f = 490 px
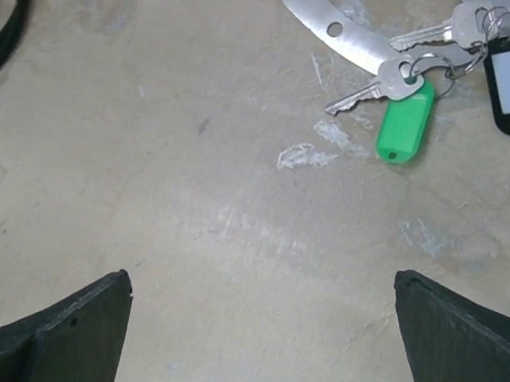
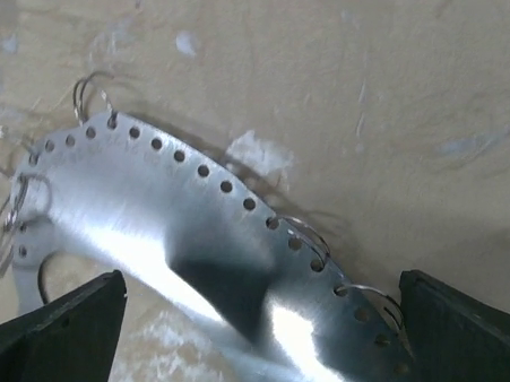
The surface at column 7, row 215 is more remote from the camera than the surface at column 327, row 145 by 0.036 m.
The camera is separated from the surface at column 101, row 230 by 0.182 m.
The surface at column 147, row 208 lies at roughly 0.177 m from the camera.
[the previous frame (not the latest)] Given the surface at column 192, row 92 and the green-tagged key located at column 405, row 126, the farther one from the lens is the surface at column 192, row 92.
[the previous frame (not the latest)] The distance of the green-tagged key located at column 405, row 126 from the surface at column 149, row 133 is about 0.154 m.
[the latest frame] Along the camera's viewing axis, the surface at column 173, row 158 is 0.172 m out.
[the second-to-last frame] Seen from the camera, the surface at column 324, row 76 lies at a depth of 0.273 m.
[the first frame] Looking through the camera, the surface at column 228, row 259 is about 0.274 m away.
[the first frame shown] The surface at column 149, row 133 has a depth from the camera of 0.307 m.
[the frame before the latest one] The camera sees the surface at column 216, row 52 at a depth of 0.300 m.
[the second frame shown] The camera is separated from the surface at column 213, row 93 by 0.172 m.
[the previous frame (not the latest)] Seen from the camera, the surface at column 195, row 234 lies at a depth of 0.283 m.
